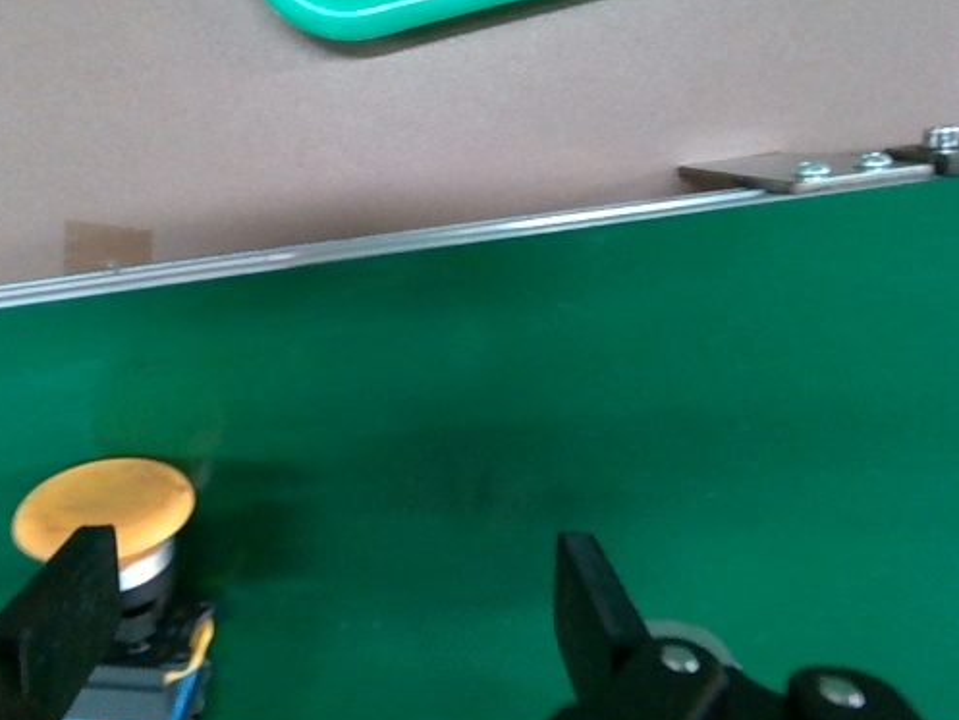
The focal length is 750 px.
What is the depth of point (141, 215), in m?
0.246
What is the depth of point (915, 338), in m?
0.177
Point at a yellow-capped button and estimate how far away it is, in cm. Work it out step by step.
Location: (137, 497)
Endpoints: (16, 512), (191, 512)
Span in the image = 191 - 16 = 175 px
True span ≈ 4.0 cm
Distance = focal length * true span / span in the image = 750 * 4.0 / 175 = 17.1 cm
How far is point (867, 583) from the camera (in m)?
0.191
